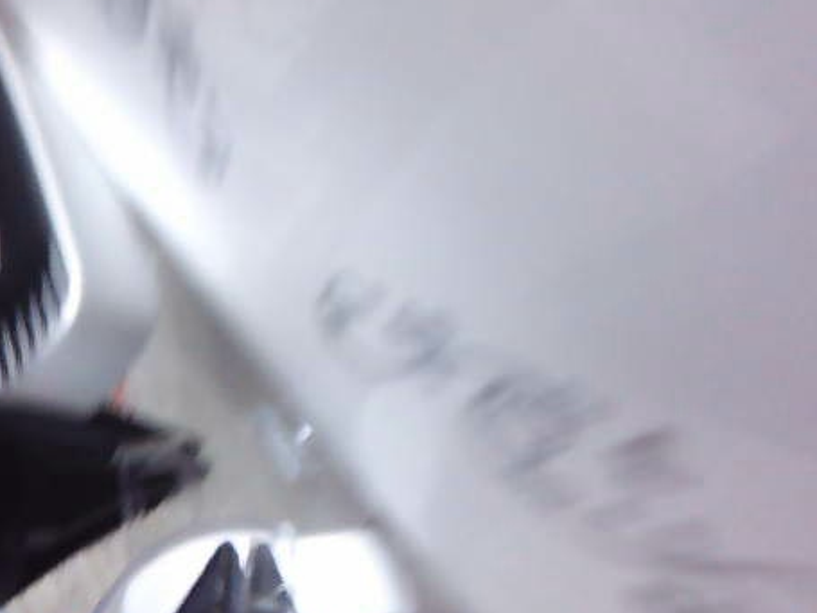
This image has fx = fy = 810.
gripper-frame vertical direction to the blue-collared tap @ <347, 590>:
down
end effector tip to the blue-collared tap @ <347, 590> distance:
49 millimetres
